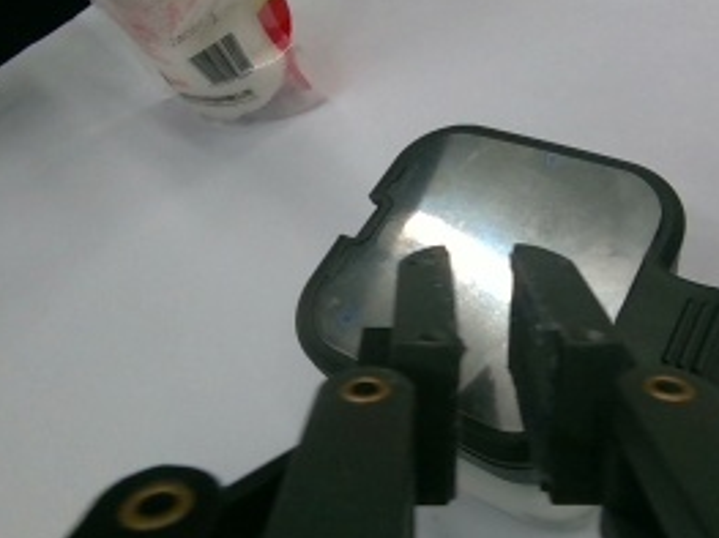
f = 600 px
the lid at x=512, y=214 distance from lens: 140 mm
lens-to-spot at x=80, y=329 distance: 300 mm
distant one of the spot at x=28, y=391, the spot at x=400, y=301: the spot at x=28, y=391
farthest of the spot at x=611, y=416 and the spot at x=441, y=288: the spot at x=441, y=288
